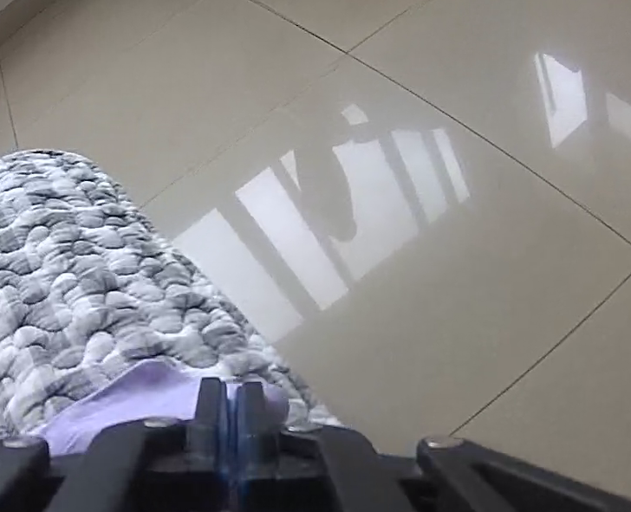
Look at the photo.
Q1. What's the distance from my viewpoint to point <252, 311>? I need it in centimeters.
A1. Roughly 70.9 cm.

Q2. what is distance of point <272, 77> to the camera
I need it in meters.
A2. Roughly 0.971 m.

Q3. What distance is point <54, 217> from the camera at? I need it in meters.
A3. Roughly 0.305 m.

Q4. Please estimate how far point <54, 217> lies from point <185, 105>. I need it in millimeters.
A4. Roughly 763 mm.

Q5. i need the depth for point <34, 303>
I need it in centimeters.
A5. Roughly 25.6 cm.

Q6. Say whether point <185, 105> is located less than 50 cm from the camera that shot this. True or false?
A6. False.

